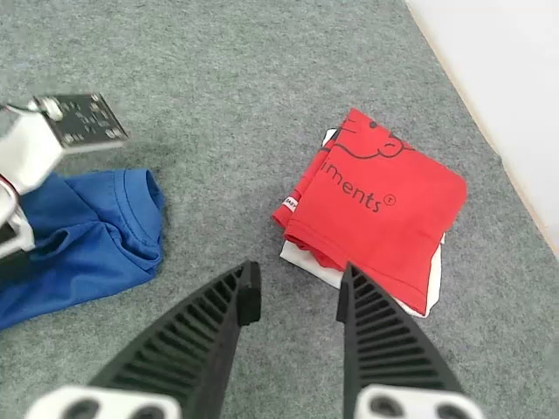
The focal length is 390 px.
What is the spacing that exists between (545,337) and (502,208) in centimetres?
14.9

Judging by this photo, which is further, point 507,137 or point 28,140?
point 507,137

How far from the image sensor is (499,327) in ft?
1.30

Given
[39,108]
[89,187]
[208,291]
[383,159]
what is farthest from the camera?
[383,159]

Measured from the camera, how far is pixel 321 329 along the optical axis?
1.131 feet

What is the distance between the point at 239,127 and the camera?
0.42 metres

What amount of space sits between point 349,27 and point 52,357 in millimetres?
512

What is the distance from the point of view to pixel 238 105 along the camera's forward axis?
0.43m

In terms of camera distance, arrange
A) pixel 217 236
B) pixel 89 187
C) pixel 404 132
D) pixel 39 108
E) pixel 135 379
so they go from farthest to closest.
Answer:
pixel 404 132 > pixel 217 236 > pixel 89 187 > pixel 39 108 > pixel 135 379

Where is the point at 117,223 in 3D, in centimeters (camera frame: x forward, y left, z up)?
(30.5, 13.2, -1.1)

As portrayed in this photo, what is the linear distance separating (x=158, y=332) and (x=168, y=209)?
273mm

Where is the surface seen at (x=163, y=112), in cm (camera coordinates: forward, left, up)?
(40.0, 12.6, 9.9)

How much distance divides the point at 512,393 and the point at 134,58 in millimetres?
503

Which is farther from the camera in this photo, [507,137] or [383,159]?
[507,137]

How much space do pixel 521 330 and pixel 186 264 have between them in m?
0.34

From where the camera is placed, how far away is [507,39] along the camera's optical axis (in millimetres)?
486

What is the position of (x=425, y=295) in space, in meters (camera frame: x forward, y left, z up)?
(0.351, -0.122, -0.076)

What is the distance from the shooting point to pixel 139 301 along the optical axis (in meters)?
0.31

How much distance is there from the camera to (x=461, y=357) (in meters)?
0.37

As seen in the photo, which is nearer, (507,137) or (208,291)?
(208,291)

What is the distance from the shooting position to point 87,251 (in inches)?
11.51

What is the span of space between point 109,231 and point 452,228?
34.5 centimetres

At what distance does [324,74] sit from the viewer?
49.1cm
